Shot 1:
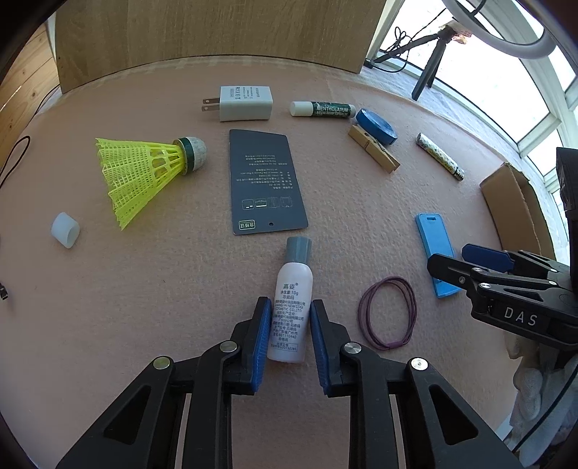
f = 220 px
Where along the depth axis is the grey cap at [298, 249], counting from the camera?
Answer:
That's 130 millimeters.
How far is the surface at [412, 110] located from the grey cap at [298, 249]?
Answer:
My estimate is 322 millimeters.
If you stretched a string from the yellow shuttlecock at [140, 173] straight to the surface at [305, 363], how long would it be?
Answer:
Around 150 millimeters.
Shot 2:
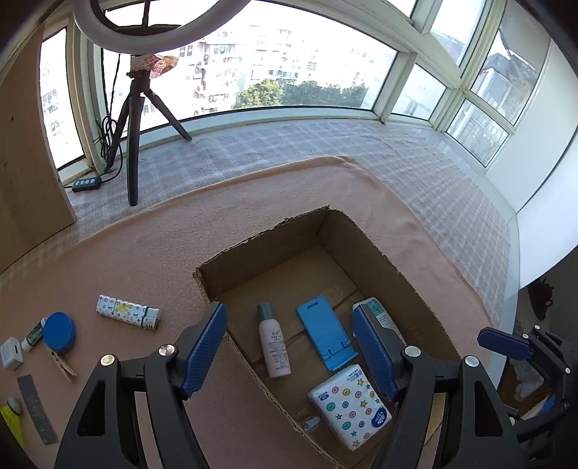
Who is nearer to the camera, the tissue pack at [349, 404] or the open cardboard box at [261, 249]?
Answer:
The tissue pack is closer.
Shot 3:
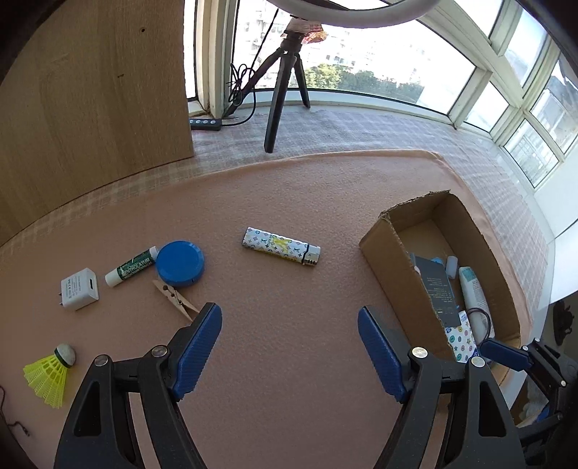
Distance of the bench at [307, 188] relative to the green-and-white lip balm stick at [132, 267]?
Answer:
Just about 235 millimeters.
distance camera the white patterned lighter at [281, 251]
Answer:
229 millimeters.
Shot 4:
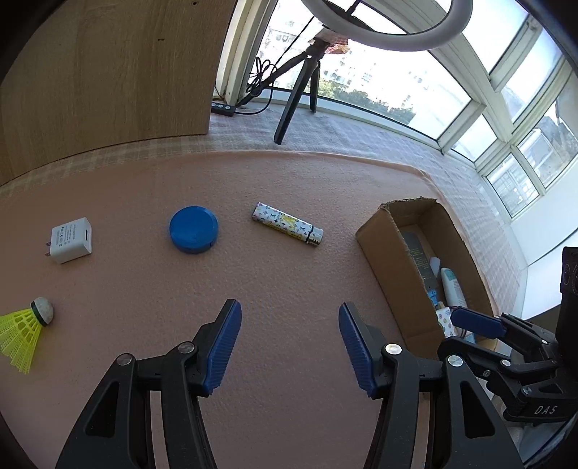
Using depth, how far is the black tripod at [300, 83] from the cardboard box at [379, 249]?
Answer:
The distance is about 281 millimeters.
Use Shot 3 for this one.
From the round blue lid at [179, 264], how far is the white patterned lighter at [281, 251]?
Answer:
Somewhere around 105 millimeters.
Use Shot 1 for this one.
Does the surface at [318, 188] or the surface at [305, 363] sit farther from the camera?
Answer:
That's the surface at [318, 188].
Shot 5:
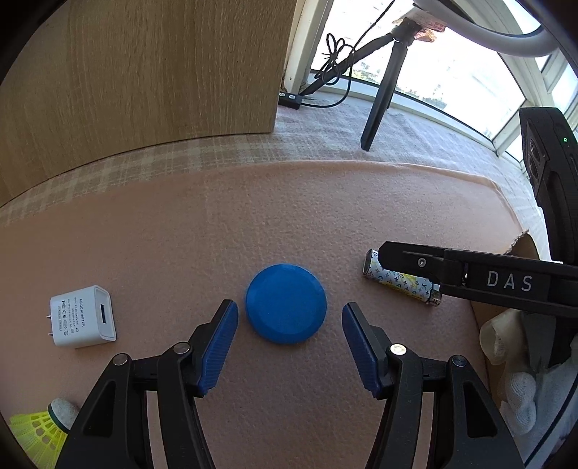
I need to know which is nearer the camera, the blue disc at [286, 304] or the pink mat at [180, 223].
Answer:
The nearer one is the blue disc.
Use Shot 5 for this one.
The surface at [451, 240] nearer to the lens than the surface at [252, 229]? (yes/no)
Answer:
No.
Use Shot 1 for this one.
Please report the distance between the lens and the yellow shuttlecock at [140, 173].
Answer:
103 millimeters from the camera.
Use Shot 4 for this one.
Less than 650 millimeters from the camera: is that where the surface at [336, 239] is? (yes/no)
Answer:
Yes.
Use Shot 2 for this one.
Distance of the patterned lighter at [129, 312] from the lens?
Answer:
It's 180 millimeters away.
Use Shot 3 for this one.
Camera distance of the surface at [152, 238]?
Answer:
It's 220 millimeters away.
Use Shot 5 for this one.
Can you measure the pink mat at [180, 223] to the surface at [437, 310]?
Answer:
Just about 227 millimeters.
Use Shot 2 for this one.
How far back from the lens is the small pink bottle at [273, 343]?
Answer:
Close to 187 millimeters.
